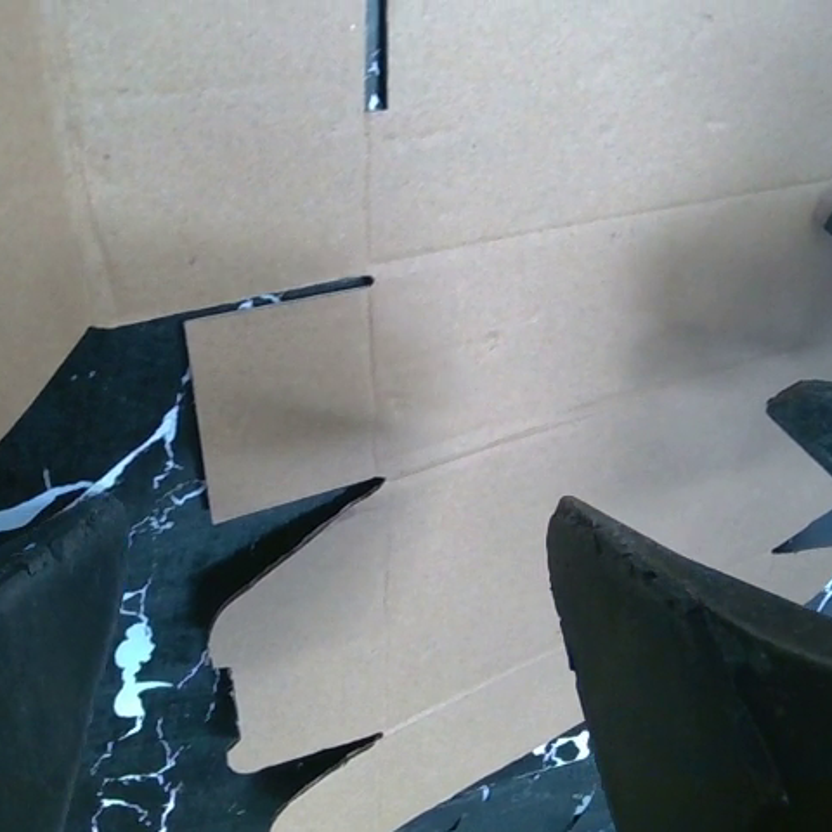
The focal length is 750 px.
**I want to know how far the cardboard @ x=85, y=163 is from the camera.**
11.7 centimeters

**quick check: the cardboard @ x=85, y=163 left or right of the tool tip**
Left

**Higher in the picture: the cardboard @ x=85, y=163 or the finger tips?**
The cardboard @ x=85, y=163

